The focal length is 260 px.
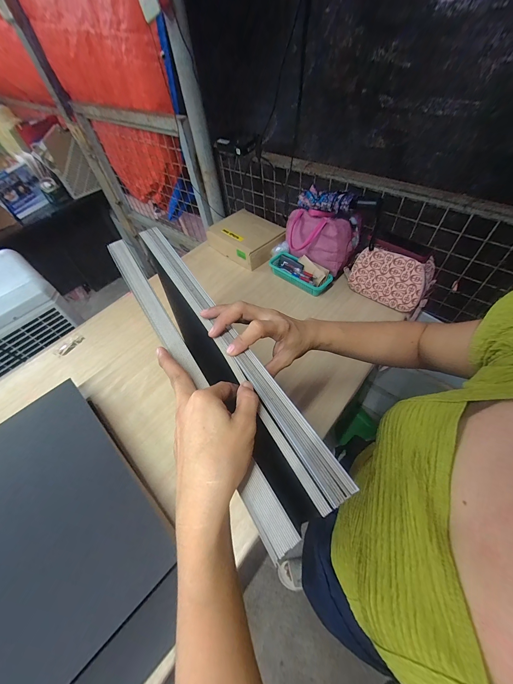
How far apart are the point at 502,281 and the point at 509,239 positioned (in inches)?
5.06

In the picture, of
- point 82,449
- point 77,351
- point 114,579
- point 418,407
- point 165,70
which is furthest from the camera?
point 165,70

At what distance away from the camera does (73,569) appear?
496 millimetres

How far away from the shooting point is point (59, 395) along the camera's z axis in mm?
676

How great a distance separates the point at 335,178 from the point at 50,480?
3.631 ft

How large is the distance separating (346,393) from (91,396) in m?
0.701

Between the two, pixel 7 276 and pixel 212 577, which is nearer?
pixel 212 577

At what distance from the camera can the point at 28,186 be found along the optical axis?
5.904 ft

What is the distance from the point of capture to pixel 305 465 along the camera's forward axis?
8.44 inches

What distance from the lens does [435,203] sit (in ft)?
2.208

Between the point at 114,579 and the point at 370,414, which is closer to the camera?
the point at 114,579

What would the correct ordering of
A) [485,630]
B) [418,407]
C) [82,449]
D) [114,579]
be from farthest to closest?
[82,449] > [114,579] > [418,407] > [485,630]

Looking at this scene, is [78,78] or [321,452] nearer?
[321,452]

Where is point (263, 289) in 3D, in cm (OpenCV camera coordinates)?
(2.6, -18.9, 92.9)

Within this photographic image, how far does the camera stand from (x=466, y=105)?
0.694 m

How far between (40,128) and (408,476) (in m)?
2.739

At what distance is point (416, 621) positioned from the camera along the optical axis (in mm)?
167

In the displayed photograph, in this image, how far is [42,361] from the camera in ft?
2.696

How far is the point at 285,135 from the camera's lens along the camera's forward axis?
1.045 m

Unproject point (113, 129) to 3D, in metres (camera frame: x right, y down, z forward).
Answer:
(-0.766, -1.134, 1.366)

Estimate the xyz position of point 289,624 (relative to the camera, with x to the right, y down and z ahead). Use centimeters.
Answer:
(13.8, 118.0, 107.0)

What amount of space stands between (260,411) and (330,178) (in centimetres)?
83.4

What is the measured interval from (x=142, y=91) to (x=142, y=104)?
5.6 centimetres
